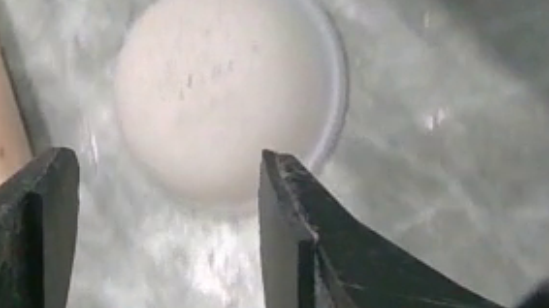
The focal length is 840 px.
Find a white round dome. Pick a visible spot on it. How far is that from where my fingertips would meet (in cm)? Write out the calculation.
Where the fingertips would meet: pixel (166, 175), depth ≈ 14.9 cm
White round dome: pixel (233, 92), depth ≈ 20.6 cm
Ahead = object depth − fingertip depth = 20.6 − 14.9 = 5.7 cm
Right of the fingertips ≈ 1.4 cm
Down from the fingertips ≈ -1.3 cm
Straight-line distance = √(ahead² + right² + down²) = √(5.7² + 1.4² + (-1.3)²) = 6.0 cm
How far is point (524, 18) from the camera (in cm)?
19.2
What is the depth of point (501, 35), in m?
0.193
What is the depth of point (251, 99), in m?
0.205
